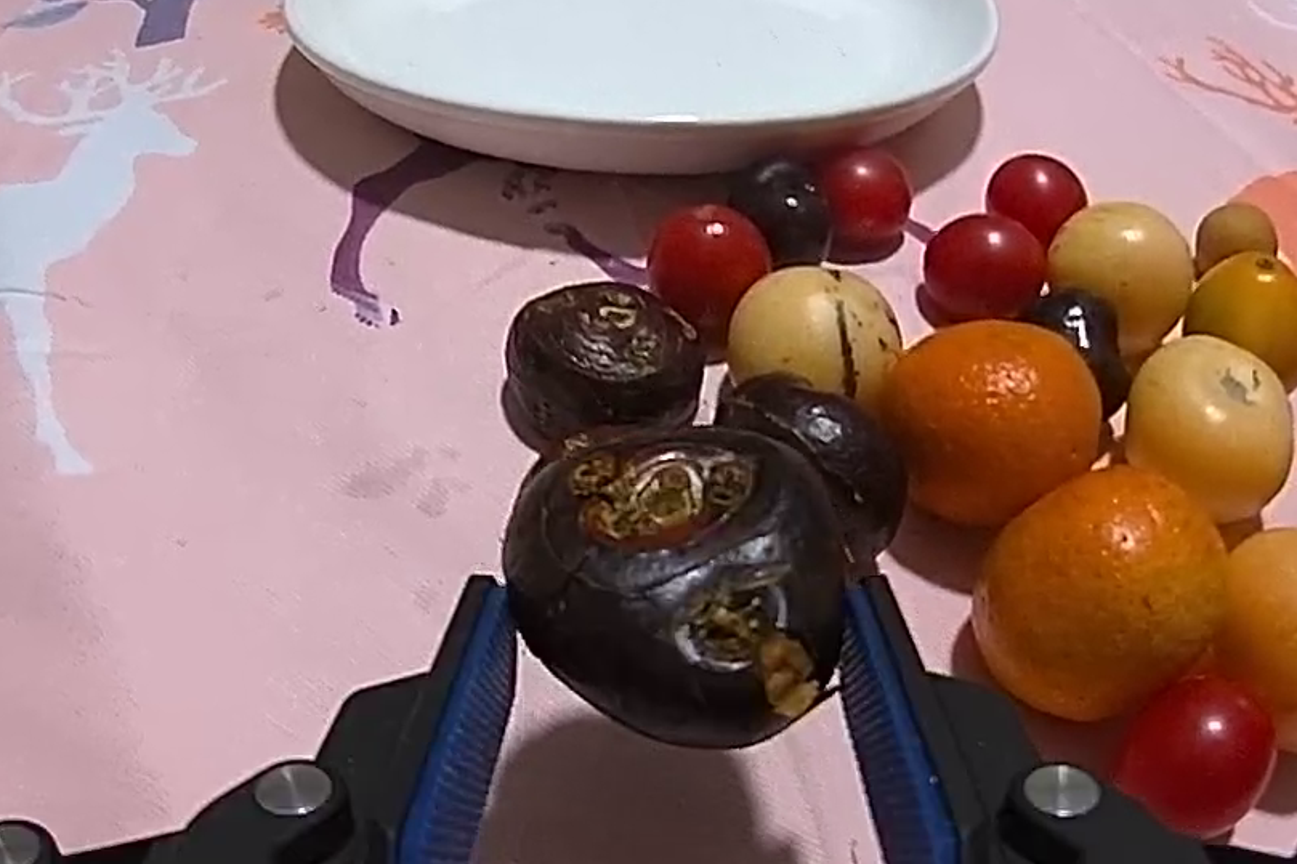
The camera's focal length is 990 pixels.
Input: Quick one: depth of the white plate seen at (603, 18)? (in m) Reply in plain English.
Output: Relative to the camera, the white plate seen at (603, 18) sits at a depth of 0.367 metres.
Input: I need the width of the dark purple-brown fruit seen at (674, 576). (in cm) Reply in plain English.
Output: The breadth of the dark purple-brown fruit seen at (674, 576) is about 3.9 centimetres.
